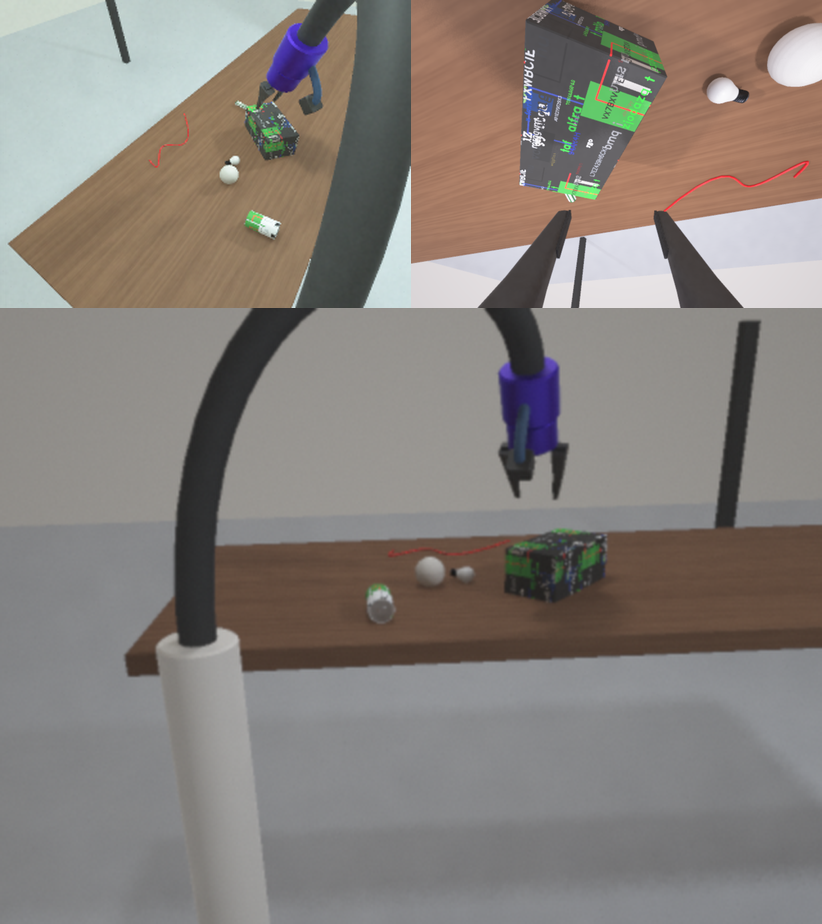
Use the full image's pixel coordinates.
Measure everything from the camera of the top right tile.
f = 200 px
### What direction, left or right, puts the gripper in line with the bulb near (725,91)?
right

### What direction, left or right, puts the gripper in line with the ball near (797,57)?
right

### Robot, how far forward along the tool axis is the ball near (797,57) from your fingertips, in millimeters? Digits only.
61

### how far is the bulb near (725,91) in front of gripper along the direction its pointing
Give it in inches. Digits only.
3.4

